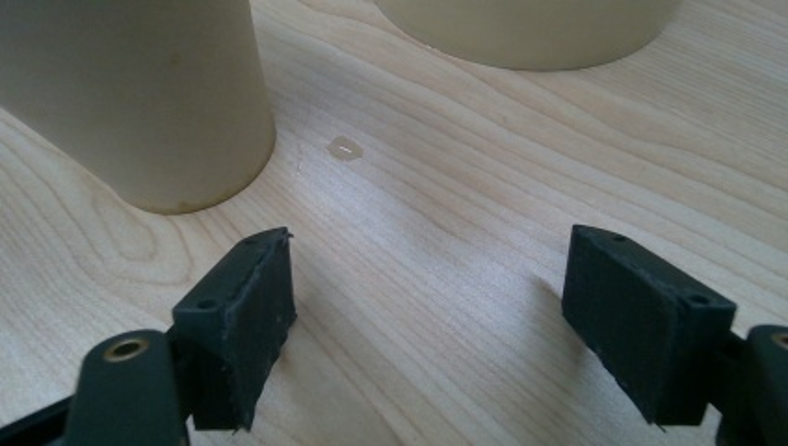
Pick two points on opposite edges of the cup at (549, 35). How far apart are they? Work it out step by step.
Physical size ≈ 9.4 cm
Endpoints: (409, 35), (656, 35)
Apparent size = 656 - 409 = 247 px
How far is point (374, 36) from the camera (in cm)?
15.9
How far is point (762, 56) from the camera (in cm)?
15.1
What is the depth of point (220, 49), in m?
0.088
